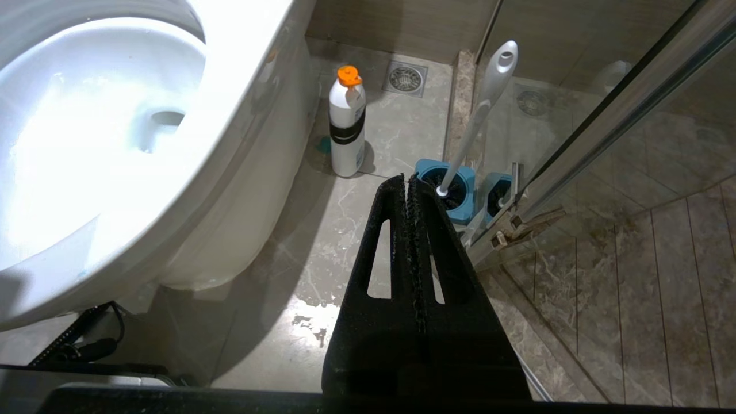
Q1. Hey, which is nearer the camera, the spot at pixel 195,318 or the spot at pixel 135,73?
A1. The spot at pixel 135,73 is closer to the camera.

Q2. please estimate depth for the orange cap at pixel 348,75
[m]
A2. Maybe 0.525 m.

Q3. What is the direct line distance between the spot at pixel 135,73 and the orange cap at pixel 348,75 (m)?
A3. 0.297 m

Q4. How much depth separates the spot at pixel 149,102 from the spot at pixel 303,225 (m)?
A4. Looks like 0.155 m.

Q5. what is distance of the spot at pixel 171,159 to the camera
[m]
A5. Estimated at 0.323 m.

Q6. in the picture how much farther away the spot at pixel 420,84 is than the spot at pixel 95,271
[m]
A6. The spot at pixel 420,84 is farther by 0.579 m.

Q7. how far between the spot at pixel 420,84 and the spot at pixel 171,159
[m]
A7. Best guess: 0.658 m.

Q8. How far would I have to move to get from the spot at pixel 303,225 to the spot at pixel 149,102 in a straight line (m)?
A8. Straight line: 0.315 m.

